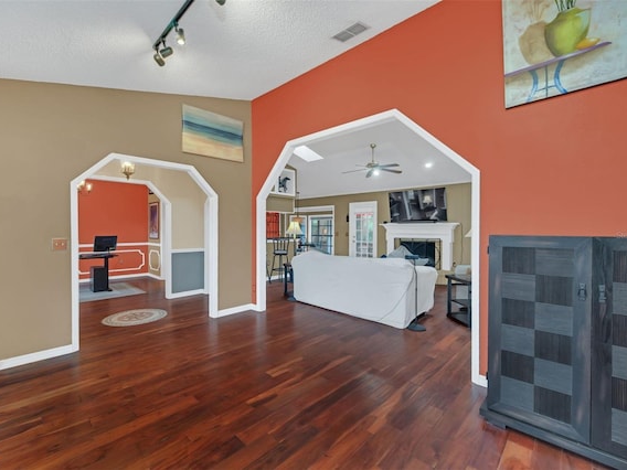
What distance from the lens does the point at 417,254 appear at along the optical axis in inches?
318

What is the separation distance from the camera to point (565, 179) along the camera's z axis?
2117 mm

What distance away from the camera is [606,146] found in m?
1.97

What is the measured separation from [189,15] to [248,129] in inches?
87.9

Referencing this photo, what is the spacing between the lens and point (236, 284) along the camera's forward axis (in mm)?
4591

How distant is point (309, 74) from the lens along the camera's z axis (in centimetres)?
378

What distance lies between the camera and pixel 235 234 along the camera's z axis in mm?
4552

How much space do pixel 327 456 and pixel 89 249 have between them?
7828 millimetres

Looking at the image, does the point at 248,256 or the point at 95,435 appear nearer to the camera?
the point at 95,435

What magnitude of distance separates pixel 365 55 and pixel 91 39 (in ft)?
8.49

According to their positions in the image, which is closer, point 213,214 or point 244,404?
point 244,404

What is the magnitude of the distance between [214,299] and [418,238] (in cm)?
575

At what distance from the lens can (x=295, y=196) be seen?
8991 millimetres

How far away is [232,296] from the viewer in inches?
178

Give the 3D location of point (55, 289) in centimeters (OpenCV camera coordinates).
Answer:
(-271, 57, 295)

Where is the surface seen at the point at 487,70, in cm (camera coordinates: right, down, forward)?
(141, -135, 244)

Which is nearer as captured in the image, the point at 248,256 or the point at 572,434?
the point at 572,434

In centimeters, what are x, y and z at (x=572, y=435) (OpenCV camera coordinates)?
(150, 116, 176)

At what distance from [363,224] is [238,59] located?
6.59 meters

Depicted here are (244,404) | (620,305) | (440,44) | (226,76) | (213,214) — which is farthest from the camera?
(213,214)

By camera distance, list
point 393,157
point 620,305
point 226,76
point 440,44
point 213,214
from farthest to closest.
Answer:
point 393,157 → point 213,214 → point 226,76 → point 440,44 → point 620,305

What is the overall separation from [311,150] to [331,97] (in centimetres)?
393

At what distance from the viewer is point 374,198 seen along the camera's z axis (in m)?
8.80
